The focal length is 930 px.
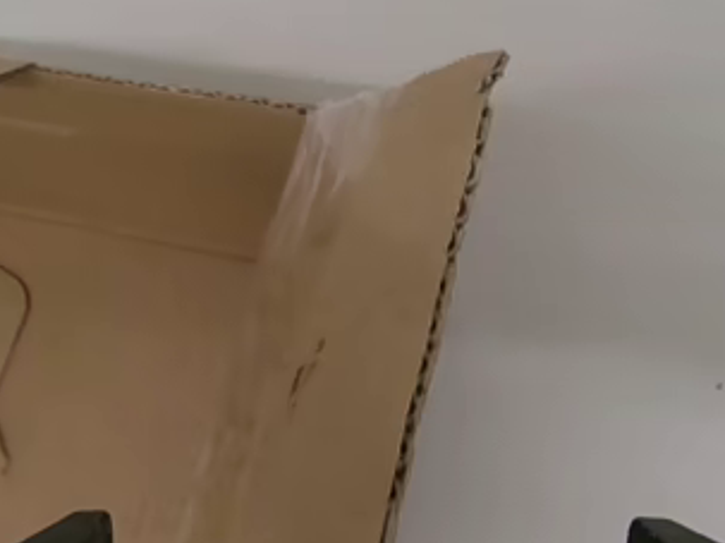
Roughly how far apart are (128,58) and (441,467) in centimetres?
20.6

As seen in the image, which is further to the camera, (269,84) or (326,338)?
(269,84)

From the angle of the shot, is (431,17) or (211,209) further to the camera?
(431,17)

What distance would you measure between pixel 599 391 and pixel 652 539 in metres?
0.207

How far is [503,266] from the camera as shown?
32.3 centimetres

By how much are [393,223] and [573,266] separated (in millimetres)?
173

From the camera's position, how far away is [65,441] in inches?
12.59

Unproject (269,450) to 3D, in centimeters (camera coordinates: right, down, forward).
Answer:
(-1.6, 3.2, 16.5)

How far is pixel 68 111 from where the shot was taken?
0.899 feet

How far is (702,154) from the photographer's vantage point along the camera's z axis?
32.5 centimetres

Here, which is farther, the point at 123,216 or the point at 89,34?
the point at 89,34

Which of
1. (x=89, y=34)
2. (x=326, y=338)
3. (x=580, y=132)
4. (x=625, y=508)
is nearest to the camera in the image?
(x=326, y=338)

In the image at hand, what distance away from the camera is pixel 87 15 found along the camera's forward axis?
0.396 m

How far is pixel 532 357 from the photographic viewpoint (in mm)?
309

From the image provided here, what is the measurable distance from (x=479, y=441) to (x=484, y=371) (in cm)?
2.3

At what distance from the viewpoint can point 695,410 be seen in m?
0.293

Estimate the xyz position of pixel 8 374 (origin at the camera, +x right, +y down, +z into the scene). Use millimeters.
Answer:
(-128, 38, 334)

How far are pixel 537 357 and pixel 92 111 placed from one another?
15.6 cm

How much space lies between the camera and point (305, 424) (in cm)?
15.6

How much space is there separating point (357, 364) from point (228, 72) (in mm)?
246

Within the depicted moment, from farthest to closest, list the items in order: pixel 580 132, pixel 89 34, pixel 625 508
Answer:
pixel 89 34
pixel 580 132
pixel 625 508

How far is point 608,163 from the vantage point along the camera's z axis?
12.99 inches

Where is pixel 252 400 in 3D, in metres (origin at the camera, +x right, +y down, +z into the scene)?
(-0.021, 0.026, 0.184)
